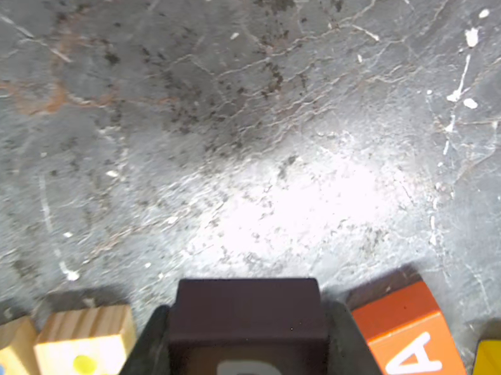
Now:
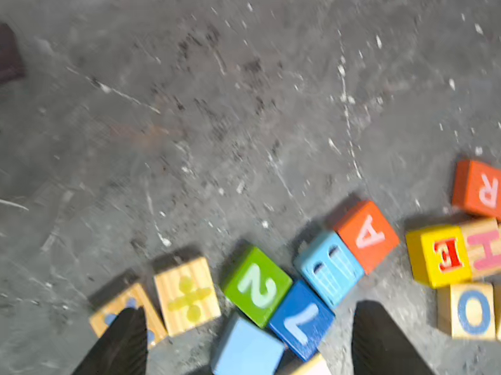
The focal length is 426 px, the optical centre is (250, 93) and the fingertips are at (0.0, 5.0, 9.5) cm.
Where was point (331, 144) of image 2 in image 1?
[398, 179]
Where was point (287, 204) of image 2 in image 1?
[286, 260]
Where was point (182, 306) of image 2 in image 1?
out of view
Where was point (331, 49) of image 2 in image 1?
out of view
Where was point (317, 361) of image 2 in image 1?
out of view
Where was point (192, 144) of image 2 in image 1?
[128, 133]
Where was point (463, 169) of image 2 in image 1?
out of view
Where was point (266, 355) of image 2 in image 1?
out of view
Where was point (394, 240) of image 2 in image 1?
[454, 369]
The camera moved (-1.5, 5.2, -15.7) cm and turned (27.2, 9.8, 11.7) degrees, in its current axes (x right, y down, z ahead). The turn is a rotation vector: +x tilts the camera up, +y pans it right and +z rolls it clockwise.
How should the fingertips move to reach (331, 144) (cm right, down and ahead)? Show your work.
In image 1: (398, 179)
Lens distortion: small
Corrected for the turn = (398, 179) rotated by (-27.2, -9.8, -11.7) degrees = (382, 385)
Shift in y = 385 - 144 = 241 px
Pixels from centre = 385 - 93 = 292 px
Depth = (focal length * move down - pixels from centre * move ahead) / shift = (426 * 5.2 - 292 * (-15.7)) / 241 = (2215.2 - (-4584.4)) / 241 = 6799.6 / 241 = 28.2 cm
Right of the camera ~ 5.3 cm
Down from the camera ~ 3.2 cm
Offset = (right, down, depth) - fingertips = (5.3, 3.2, 28.2) - (0.0, 5.0, 9.5) = (5.3, -1.8, 18.7) cm
Between the fingers? no
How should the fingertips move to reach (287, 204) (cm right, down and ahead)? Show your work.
In image 1: (286, 260)
Lens distortion: small
Corrected for the turn = (286, 260) rotated by (-27.2, -9.8, -11.7) degrees = (284, 562)
Shift in y = 562 - 204 = 358 px
Pixels from centre = 562 - 93 = 469 px
Depth = (focal length * move down - pixels from centre * move ahead) / shift = (426 * 5.2 - 469 * (-15.7)) / 358 = (2215.2 - (-7363.3)) / 358 = 9578.5 / 358 = 26.8 cm
Right of the camera ~ 2.3 cm
Down from the camera ~ 6.6 cm
Offset = (right, down, depth) - fingertips = (2.3, 6.6, 26.8) - (0.0, 5.0, 9.5) = (2.3, 1.6, 17.3) cm
Between the fingers? no
